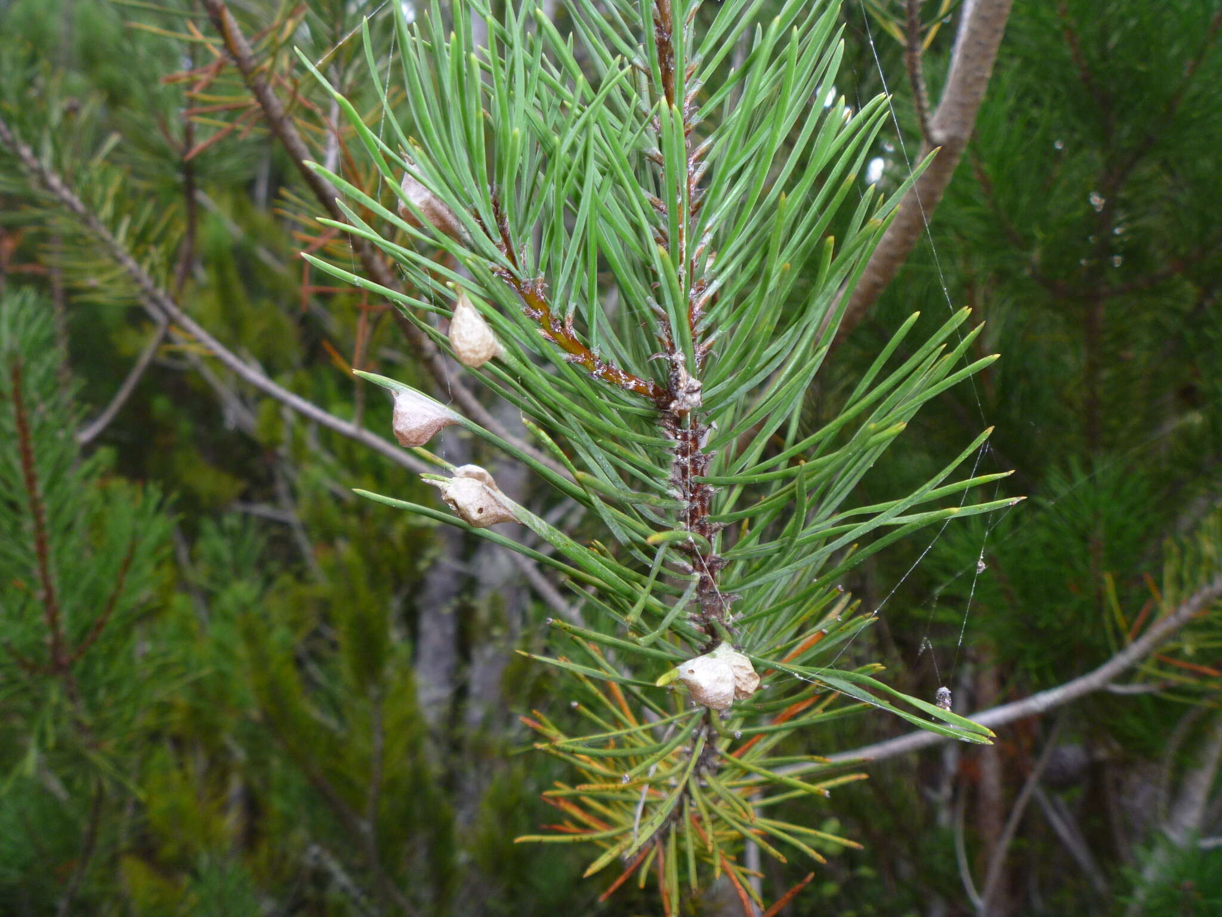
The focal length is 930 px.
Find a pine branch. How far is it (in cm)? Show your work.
Position in the image: (37, 523)
Opposite edges: (15, 360), (61, 673)
Span in the image = √((61 - 15)² + (673 - 360)²) = 316 px
Physical span ≈ 16.0 cm
Depth = focal length · physical span / span in the image = 930 · 16.0 / 316 = 47.1 cm
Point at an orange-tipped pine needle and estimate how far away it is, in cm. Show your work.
Position in the image: (777, 723)
Opposite edges: (733, 754), (818, 697)
Span in the image = √((818 - 733)² + (754 - 697)²) = 102 px
Physical span ≈ 3.2 cm
Depth = focal length · physical span / span in the image = 930 · 3.2 / 102 = 29.2 cm
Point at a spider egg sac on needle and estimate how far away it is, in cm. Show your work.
Position in the image: (716, 677)
Opposite edges: (657, 680), (759, 677)
Span in the image = √((759 - 657)² + (680 - 677)²) = 102 px
Physical span ≈ 2.3 cm
Depth = focal length · physical span / span in the image = 930 · 2.3 / 102 = 21.0 cm
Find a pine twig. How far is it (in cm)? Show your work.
Position in the image: (108, 606)
Opposite edges: (71, 664), (135, 535)
Span in the image = √((135 - 71)² + (664 - 535)²) = 144 px
Physical span ≈ 7.7 cm
Depth = focal length · physical span / span in the image = 930 · 7.7 / 144 = 49.7 cm
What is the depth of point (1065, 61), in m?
0.427
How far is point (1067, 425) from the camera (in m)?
0.475
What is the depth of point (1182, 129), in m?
0.408
